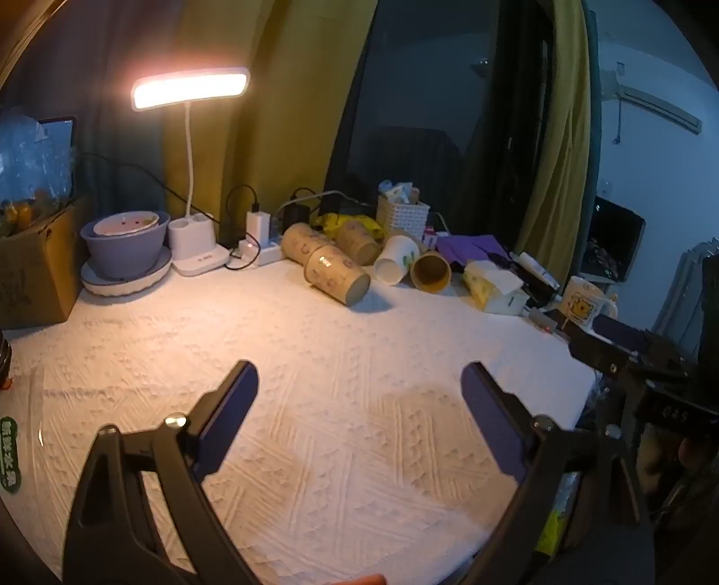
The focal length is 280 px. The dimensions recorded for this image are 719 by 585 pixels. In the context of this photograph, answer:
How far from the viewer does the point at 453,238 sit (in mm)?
661

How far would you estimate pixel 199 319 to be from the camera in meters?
0.307

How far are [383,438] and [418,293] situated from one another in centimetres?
29.5

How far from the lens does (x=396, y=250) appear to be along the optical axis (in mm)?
477

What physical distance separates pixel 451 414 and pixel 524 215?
1.064 m

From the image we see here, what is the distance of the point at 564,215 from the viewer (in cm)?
90.7

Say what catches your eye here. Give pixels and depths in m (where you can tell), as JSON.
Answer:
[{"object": "white tablecloth", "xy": [314, 405], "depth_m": 0.238}, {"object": "brown printed cup", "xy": [337, 276], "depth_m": 0.381}, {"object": "cardboard box", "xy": [35, 274]}, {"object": "white cup", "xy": [396, 260], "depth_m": 0.457}, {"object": "plate", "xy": [129, 288], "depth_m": 0.294}, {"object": "lit desk lamp", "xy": [191, 90], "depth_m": 0.221}]

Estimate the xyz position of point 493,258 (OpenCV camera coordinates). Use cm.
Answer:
(33.3, -8.1, 61.4)

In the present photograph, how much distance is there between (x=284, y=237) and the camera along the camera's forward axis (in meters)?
0.479

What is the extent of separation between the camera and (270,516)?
13.6cm

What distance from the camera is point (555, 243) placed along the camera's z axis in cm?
94.6

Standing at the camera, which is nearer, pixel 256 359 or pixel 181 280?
pixel 256 359

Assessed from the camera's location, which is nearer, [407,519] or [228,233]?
[407,519]

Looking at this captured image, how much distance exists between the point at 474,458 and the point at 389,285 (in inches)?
12.90

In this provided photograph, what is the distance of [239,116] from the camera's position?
1.264ft

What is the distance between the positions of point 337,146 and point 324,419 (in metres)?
0.569

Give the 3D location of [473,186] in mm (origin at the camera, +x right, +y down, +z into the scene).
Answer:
(514, -465, 1084)
